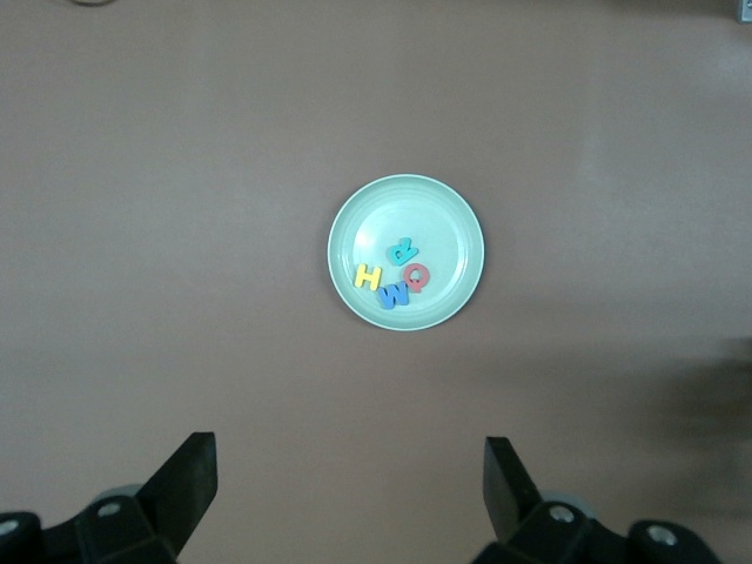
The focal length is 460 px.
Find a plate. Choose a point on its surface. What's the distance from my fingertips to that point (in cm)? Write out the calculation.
Where the fingertips would meet: at (351, 459), depth ≈ 16.4 cm
Plate: at (403, 223), depth ≈ 59.8 cm
Forward = object depth − fingertip depth = 59.8 − 16.4 = 43.4 cm
Right of the fingertips ≈ 4.2 cm
Down from the fingertips ≈ -14.5 cm
Straight-line distance = √(forward² + right² + down²) = √(43.4² + 4.2² + (-14.5)²) = 46.0 cm
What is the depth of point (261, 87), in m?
0.600
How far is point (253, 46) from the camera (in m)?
0.597
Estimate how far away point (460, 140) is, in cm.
59.5
